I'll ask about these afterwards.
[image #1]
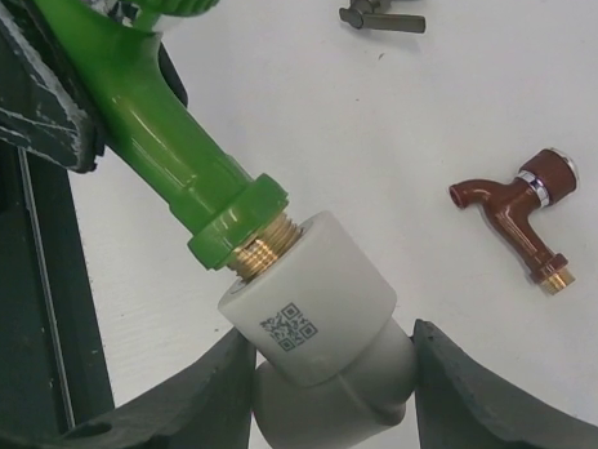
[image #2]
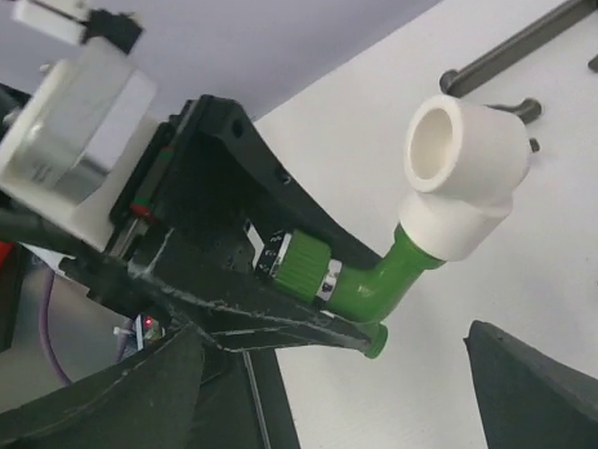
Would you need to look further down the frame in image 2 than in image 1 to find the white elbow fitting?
No
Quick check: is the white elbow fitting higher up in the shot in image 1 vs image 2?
No
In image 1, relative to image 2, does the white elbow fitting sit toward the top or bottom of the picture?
Bottom
